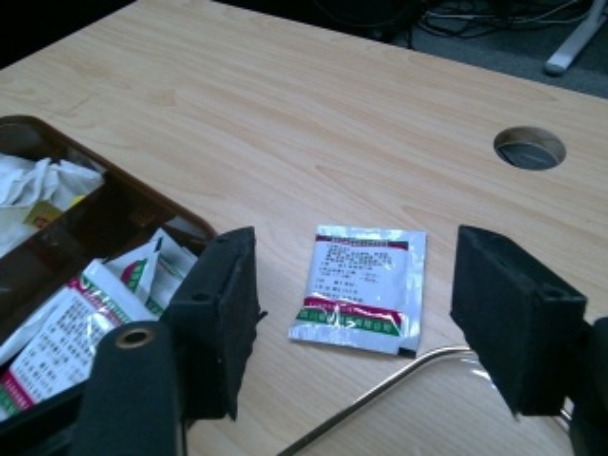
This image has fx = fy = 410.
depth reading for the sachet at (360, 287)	23.8 centimetres
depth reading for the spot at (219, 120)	37.2 centimetres
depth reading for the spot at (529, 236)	25.1 centimetres
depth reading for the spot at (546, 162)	29.3 centimetres
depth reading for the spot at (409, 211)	27.6 centimetres
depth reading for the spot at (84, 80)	45.1 centimetres
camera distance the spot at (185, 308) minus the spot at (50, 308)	-13.1 centimetres
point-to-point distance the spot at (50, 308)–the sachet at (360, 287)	15.8 centimetres
